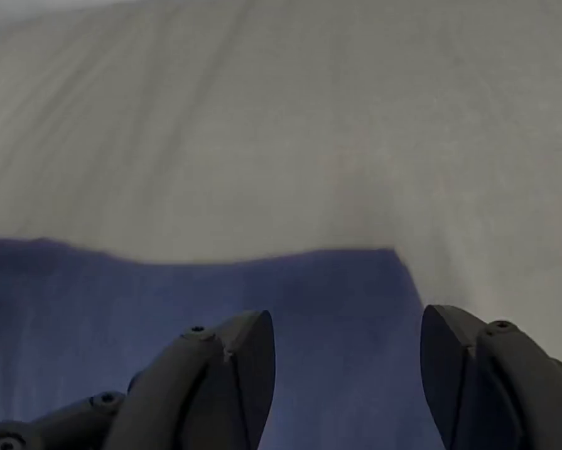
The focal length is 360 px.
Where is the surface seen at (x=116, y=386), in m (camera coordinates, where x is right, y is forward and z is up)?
(-0.104, 0.199, -0.102)

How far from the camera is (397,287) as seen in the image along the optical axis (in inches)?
7.50

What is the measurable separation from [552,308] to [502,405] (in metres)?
0.151

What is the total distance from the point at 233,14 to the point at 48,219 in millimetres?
401

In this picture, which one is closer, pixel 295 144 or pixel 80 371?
pixel 80 371

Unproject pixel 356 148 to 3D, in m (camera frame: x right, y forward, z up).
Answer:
(0.058, 0.265, 0.059)

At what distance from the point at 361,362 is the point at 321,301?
41 mm

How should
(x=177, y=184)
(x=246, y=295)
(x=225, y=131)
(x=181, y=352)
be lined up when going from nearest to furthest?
1. (x=181, y=352)
2. (x=246, y=295)
3. (x=177, y=184)
4. (x=225, y=131)

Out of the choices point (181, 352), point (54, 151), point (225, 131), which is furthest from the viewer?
point (54, 151)

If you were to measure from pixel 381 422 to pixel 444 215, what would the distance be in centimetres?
13.4

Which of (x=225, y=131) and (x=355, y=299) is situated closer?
(x=355, y=299)

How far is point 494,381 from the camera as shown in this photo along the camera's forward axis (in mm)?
67

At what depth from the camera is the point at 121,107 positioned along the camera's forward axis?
1.178 ft

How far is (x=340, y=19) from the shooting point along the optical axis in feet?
1.362

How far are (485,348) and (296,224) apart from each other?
16.6 centimetres

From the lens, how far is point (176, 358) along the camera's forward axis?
0.279ft

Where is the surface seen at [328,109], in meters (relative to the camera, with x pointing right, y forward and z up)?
(0.040, 0.298, 0.100)

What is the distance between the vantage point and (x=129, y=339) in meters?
0.214

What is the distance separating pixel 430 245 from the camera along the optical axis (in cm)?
20.7

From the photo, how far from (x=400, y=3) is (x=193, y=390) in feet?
1.782

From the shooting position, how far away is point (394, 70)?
32.1 cm

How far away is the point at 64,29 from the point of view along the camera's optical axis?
25.34 inches

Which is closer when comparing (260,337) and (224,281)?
(260,337)
